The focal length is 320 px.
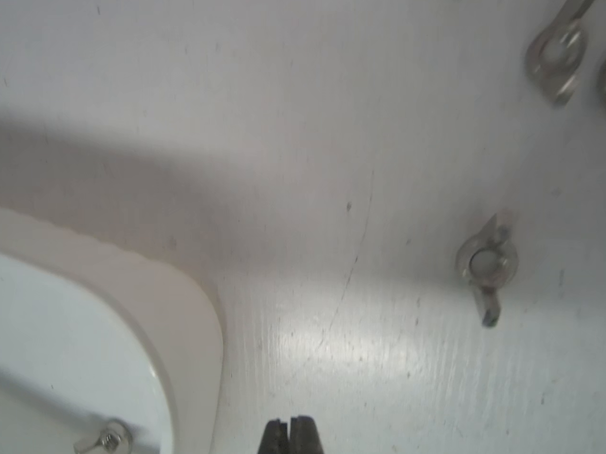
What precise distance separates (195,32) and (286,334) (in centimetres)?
13.0

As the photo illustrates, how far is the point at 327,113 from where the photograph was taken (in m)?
0.130

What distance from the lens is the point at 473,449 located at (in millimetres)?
140

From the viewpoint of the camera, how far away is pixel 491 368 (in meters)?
0.134

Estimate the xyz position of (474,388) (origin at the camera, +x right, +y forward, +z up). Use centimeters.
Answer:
(6.7, 13.6, -6.0)

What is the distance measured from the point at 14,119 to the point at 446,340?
239 millimetres

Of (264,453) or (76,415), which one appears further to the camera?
(76,415)

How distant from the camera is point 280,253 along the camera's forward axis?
0.141 meters

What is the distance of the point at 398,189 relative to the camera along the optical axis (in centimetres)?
13.0

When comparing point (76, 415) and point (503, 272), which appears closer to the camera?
point (503, 272)

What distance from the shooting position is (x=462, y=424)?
0.139m

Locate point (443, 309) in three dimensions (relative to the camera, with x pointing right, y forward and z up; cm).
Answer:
(5.3, 13.3, -3.0)

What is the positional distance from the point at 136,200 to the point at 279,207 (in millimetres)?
74

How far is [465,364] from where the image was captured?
135 mm

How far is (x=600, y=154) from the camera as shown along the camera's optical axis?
117mm

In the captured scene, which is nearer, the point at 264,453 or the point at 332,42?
the point at 264,453

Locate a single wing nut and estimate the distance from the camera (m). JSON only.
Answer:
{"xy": [107, 441], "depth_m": 0.176}

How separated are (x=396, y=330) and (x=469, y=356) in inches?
1.08

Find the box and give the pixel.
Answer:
(185, 335)
